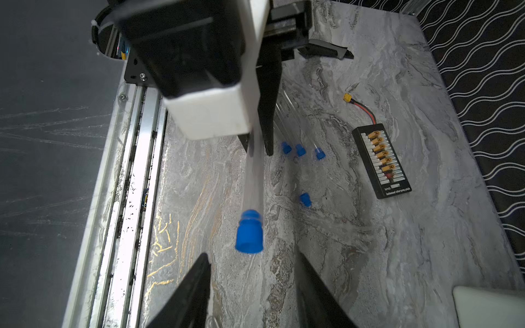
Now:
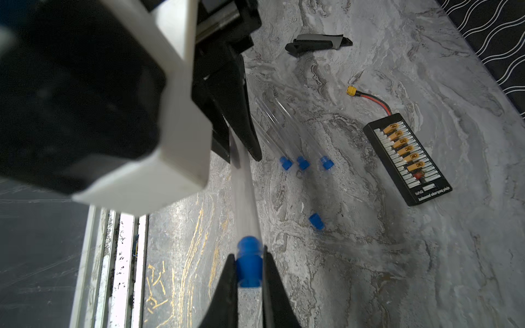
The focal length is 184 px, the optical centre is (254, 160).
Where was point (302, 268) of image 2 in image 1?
[289, 235]
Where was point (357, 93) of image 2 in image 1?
[351, 101]
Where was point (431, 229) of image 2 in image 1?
[391, 219]
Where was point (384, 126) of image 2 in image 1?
[369, 132]
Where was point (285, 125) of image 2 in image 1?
[289, 116]
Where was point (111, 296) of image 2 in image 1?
[118, 237]
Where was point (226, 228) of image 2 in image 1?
[229, 194]
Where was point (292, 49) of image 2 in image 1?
[303, 50]
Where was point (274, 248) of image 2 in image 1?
[268, 216]
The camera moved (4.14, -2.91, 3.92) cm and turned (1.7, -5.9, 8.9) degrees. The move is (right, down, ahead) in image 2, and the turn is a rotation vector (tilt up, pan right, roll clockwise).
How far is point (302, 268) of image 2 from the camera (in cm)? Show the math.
In image 1: (289, 235)
Lens distortion: small, but non-square pixels can throw off triangulation
Depth ~ 26.4 cm
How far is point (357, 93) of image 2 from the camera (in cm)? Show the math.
In image 1: (351, 101)
Lens distortion: small
With the camera's turn undone = (351, 101) rotated by (-1.7, 5.9, -8.9) degrees = (365, 87)
Shift in x = 365 - 357 = 8 px, too small to triangulate
Depth ~ 37.4 cm
